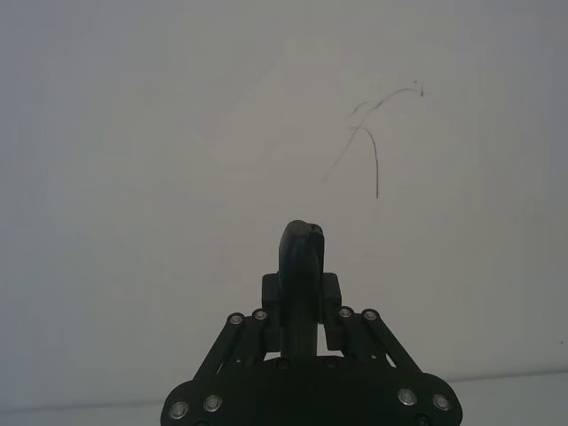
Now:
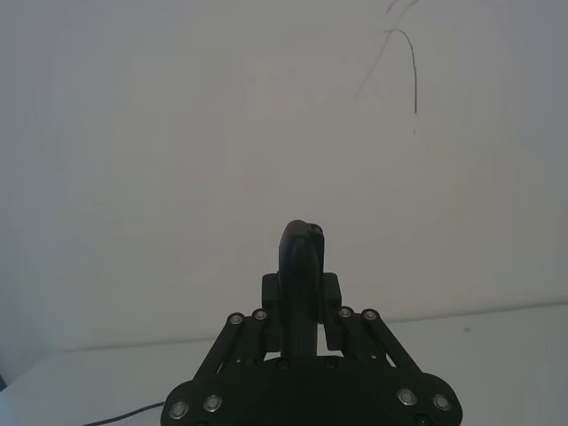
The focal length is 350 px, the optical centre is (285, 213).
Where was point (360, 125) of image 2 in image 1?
[326, 202]
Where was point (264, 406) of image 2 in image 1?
on the gripper
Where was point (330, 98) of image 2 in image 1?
[302, 175]
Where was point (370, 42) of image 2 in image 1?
[339, 134]
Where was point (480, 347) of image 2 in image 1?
hidden
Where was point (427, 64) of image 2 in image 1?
[386, 157]
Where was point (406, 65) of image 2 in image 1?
[369, 156]
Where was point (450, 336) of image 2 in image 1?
hidden
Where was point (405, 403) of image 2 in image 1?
on the gripper
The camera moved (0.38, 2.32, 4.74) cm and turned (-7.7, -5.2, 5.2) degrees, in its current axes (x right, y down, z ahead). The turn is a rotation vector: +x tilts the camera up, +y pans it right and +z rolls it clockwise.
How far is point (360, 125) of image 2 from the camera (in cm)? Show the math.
Same point in image 1: (326, 202)
Lens distortion: small
Without the rotation = (326, 202) rotated by (7.7, 5.2, -5.2) degrees = (356, 149)
Shift in y = 149 - 125 = 24 px
Pixels from centre = 149 - 213 = -64 px
Depth = (focal length * move down - pixels from centre * move ahead) / shift = (350 * 2.32 - (-64) * 4.74) / 24 = (812 - (-303.36)) / 24 = 1115.36 / 24 = 46.5 cm
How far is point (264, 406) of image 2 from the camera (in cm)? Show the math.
Same point in image 1: it moves with the camera, so can't triangulate
Depth ≈ 9.8 cm
